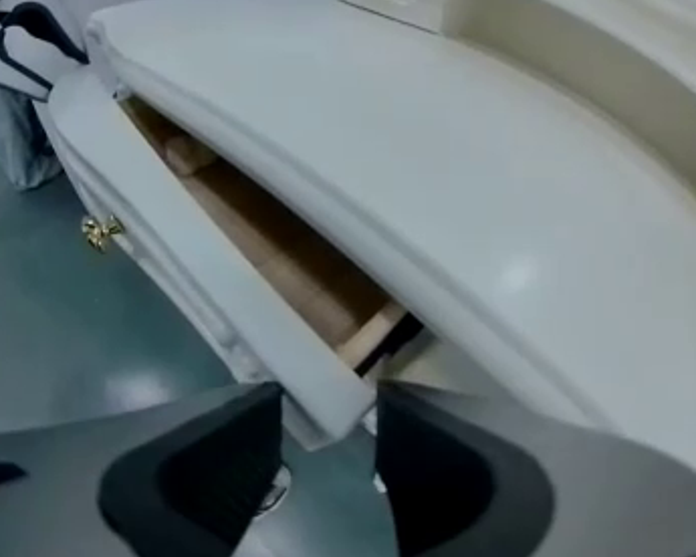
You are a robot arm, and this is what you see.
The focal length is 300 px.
> Which one is less deep in the scene, the spot at pixel column 517, row 237 or the drawer at pixel column 271, row 241?
The spot at pixel column 517, row 237
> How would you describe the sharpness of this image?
The image is rather soft, with fine details slightly blurred.
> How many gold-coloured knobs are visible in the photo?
One
> In this picture, how far from the camera is the spot at pixel column 289, row 473?
Around 67.6 cm
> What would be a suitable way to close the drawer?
Push its front panel gently inward.
